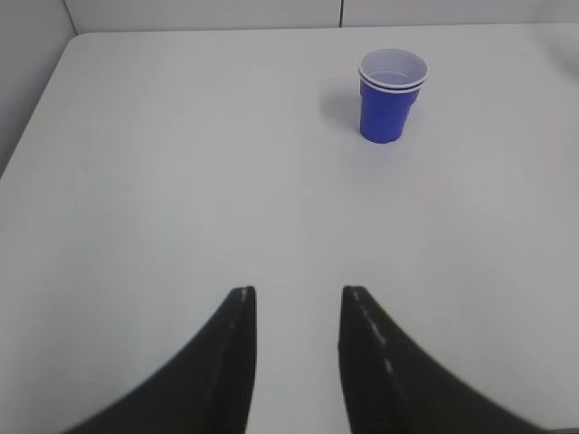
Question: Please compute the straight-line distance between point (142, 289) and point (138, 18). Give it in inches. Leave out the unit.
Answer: 18.2

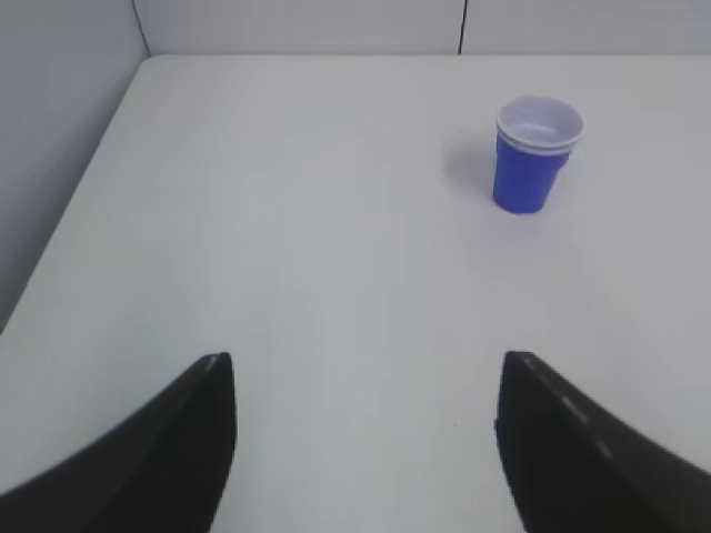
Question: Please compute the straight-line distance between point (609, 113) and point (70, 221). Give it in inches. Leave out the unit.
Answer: 22.7

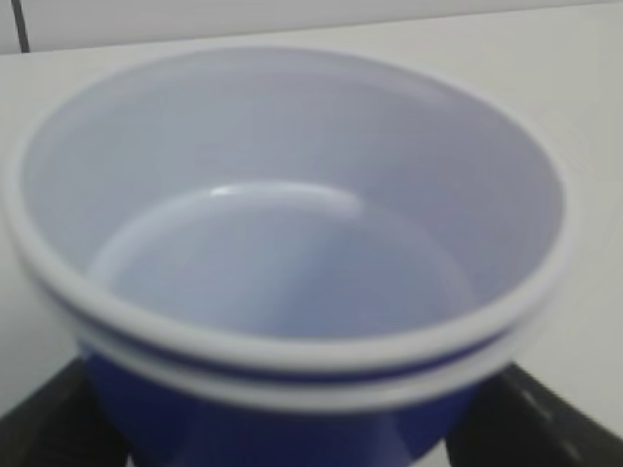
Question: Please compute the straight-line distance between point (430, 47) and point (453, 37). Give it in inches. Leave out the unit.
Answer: 0.9

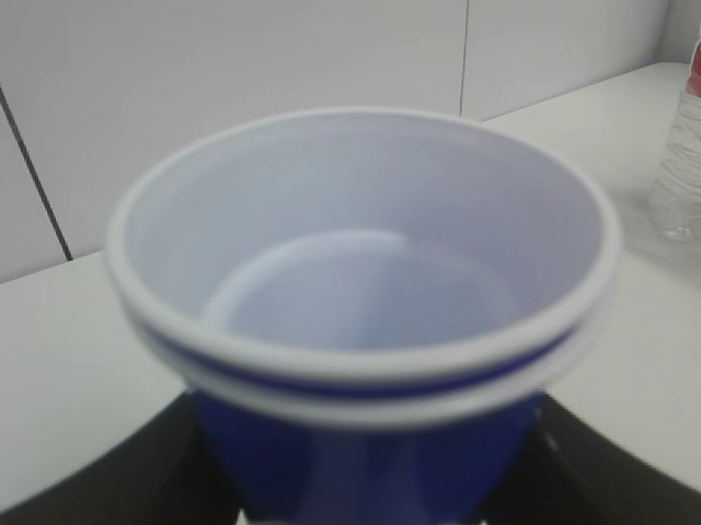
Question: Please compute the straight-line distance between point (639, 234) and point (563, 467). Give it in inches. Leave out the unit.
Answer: 16.0

